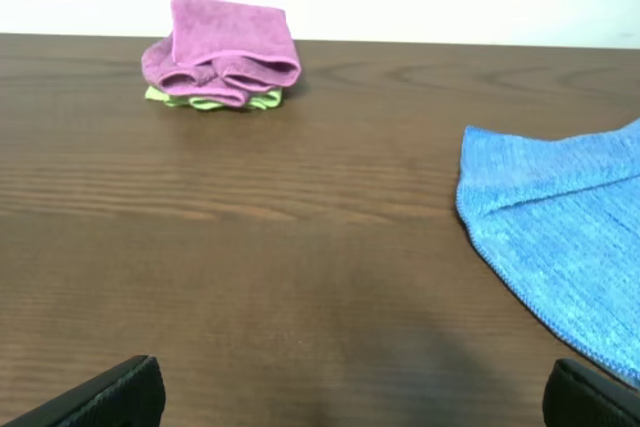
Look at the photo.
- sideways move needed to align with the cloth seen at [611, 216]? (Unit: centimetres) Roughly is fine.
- right 21cm
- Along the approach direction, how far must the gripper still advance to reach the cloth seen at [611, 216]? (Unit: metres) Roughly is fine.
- around 0.23m
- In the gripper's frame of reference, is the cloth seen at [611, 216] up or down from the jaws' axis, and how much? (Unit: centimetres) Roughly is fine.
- down 6cm
